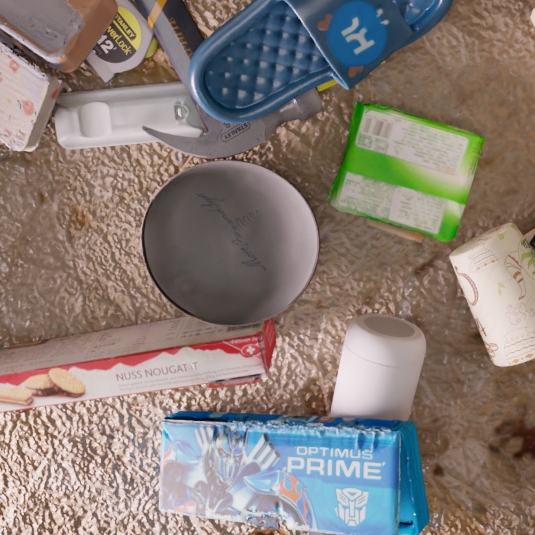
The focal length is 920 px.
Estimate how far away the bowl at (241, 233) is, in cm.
78.8
